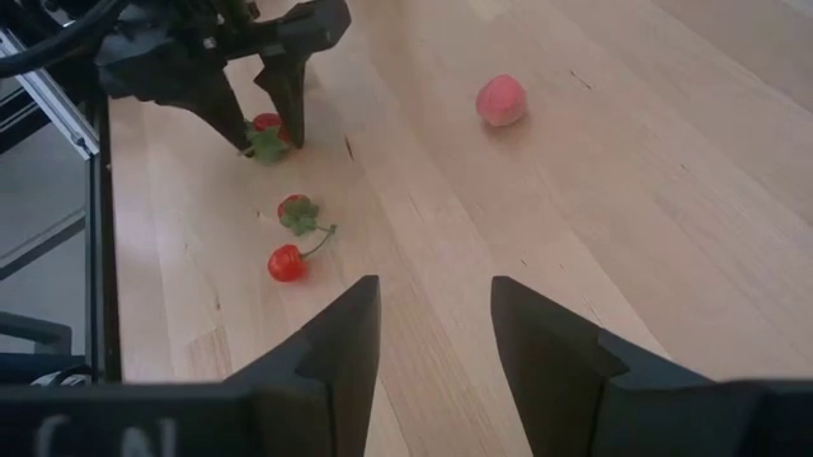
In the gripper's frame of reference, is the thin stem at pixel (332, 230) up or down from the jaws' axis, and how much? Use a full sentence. For the arm to point straight at the thin stem at pixel (332, 230), its up/down shift in gripper coordinates is 1.9 inches down.
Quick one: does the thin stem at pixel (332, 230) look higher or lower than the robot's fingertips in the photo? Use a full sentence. In the photo, the thin stem at pixel (332, 230) appears higher than the robot's fingertips.
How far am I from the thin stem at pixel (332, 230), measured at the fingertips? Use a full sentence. Distance from the claw tips to the thin stem at pixel (332, 230) is estimated at 7.9 inches.
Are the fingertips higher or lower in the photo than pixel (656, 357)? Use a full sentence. In the photo, the fingertips appear higher than pixel (656, 357).
